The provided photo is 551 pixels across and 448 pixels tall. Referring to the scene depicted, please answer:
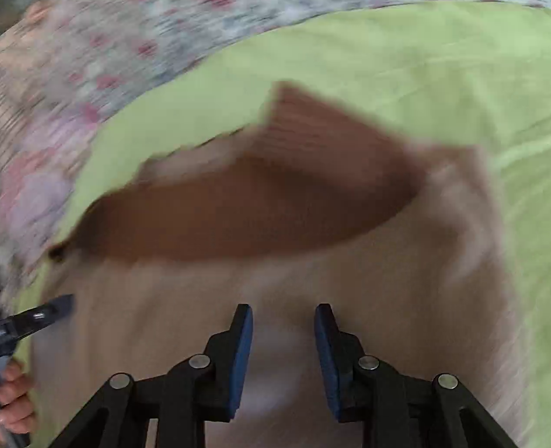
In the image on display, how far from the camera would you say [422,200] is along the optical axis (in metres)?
0.128

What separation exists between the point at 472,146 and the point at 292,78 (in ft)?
0.580

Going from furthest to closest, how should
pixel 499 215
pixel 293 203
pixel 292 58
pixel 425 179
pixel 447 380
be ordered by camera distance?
pixel 292 58 → pixel 293 203 → pixel 425 179 → pixel 499 215 → pixel 447 380

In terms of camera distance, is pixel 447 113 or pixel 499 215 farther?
pixel 447 113

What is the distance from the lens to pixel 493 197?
10.8cm

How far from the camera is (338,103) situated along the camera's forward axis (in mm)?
202

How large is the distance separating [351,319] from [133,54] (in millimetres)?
479

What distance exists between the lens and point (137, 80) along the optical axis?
0.384 meters

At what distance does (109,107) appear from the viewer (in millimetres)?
452

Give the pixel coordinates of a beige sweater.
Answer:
[328,269]

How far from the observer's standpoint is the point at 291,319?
0.130 m

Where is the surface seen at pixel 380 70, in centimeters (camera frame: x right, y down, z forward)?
(8.8, -13.4, 19.1)

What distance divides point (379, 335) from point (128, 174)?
34.3 cm

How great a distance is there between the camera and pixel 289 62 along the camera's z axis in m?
0.247

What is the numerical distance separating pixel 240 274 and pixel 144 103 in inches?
14.77

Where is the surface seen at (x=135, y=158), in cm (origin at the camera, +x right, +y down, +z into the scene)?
(-19.0, -9.2, 32.3)

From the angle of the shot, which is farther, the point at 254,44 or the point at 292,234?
the point at 254,44

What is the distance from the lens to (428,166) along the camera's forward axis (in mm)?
137
